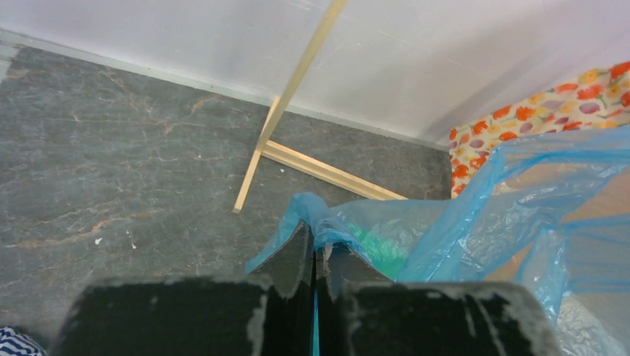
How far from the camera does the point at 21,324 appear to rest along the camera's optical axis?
0.398 meters

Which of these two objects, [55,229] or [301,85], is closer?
[55,229]

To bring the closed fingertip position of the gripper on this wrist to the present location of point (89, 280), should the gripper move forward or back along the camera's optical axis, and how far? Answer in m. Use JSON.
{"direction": "forward", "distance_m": 0.293}

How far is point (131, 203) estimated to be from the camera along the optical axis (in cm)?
50.5

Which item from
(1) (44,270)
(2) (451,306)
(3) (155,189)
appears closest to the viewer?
(2) (451,306)

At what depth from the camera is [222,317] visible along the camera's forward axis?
31 millimetres

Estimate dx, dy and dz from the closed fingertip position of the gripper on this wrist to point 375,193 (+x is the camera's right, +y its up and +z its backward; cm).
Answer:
(11.9, -1.3, -53.2)

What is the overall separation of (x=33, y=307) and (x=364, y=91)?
2.162ft

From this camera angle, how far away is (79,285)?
1.429 feet

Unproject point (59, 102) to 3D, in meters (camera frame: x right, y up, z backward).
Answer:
(-0.427, 0.125, -0.521)

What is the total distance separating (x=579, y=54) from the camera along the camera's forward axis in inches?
24.82

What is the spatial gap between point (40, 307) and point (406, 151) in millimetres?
749

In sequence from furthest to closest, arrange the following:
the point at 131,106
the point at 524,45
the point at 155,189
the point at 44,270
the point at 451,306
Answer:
the point at 524,45 > the point at 131,106 > the point at 155,189 > the point at 44,270 > the point at 451,306

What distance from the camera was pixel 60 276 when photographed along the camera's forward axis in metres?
0.432

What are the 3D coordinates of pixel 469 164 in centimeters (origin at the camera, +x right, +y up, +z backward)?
(34.2, 3.4, -73.4)

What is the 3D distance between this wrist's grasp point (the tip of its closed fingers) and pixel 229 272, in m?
0.424

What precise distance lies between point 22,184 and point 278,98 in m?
0.448

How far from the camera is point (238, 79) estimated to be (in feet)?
2.175

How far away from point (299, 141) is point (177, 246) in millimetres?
321

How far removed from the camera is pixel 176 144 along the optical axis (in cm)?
57.4

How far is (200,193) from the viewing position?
556 mm

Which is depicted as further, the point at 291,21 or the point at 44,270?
the point at 291,21

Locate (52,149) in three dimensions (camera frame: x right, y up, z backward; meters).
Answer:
(-0.412, 0.046, -0.489)

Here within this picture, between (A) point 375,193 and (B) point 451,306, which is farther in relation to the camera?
(A) point 375,193

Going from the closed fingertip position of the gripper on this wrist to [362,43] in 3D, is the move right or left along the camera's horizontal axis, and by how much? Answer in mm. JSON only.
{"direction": "right", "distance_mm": 81}

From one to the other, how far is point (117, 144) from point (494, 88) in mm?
762

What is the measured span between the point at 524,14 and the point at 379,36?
0.813ft
